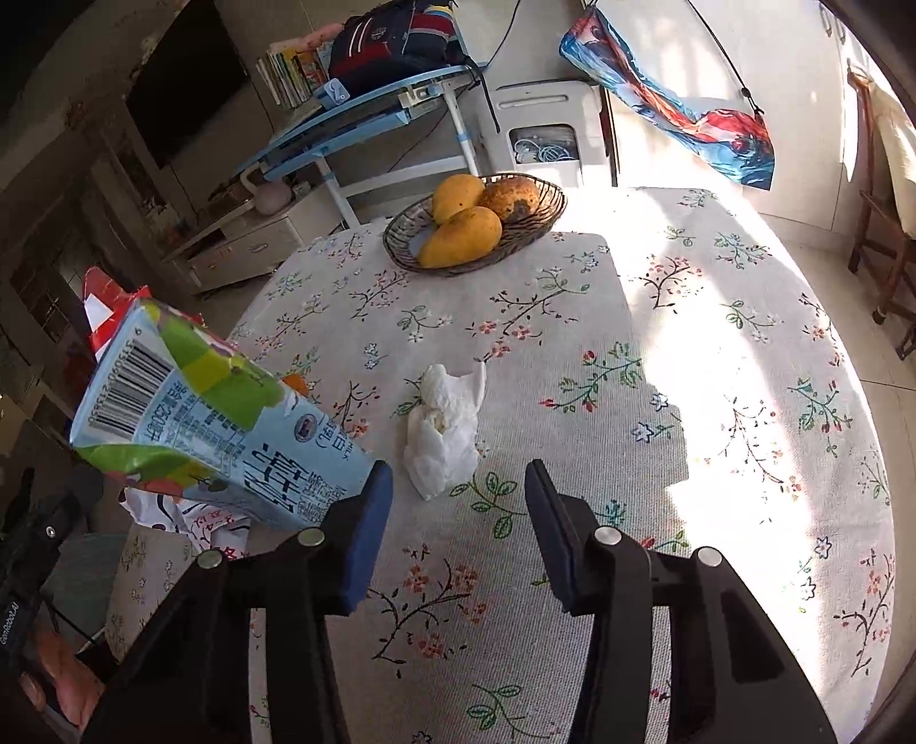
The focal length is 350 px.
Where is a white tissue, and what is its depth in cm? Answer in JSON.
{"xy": [440, 453], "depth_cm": 13.7}
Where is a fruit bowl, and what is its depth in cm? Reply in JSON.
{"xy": [408, 230], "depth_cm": 28.1}
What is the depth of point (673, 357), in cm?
14.4
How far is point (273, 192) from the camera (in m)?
1.116
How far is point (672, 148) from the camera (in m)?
0.648
